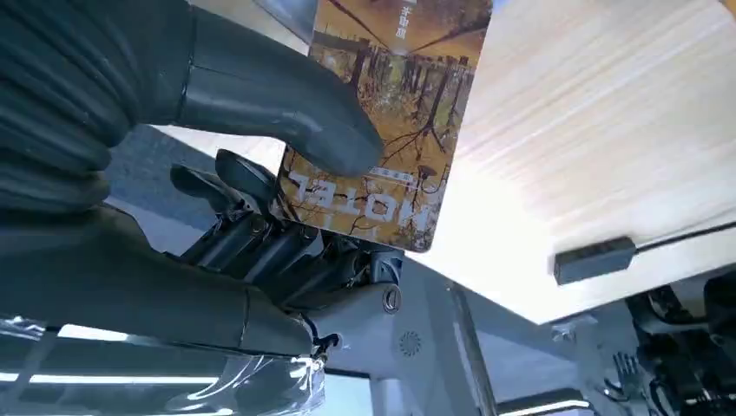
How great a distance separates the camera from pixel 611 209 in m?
0.30

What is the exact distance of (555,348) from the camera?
382.5 centimetres

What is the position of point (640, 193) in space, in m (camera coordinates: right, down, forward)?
(0.210, -0.014, 0.288)

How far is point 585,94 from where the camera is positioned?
0.638ft

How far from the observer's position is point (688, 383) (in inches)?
60.16

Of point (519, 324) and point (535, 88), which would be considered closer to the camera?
point (535, 88)

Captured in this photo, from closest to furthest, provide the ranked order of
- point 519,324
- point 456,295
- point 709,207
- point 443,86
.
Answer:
point 443,86 < point 709,207 < point 456,295 < point 519,324

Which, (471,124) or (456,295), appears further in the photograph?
(456,295)

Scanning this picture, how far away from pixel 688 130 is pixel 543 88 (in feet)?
0.40

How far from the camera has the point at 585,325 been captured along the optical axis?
320.3cm

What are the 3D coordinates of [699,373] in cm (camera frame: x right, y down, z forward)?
(136.1, 67.2, 153.3)

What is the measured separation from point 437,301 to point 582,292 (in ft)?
3.31

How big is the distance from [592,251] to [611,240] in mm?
20

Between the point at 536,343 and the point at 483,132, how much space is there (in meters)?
3.96

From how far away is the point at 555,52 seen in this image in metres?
0.17

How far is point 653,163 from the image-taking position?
25.7 cm

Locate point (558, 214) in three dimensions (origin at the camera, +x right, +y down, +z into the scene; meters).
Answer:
(0.151, 0.003, 0.297)

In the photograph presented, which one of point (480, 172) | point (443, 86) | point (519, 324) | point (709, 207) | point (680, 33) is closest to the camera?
point (443, 86)

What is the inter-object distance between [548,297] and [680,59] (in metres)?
0.34

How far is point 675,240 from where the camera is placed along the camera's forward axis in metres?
0.36

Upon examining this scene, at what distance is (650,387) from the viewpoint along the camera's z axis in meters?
1.57

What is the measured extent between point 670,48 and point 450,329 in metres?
1.36

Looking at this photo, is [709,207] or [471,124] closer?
[471,124]
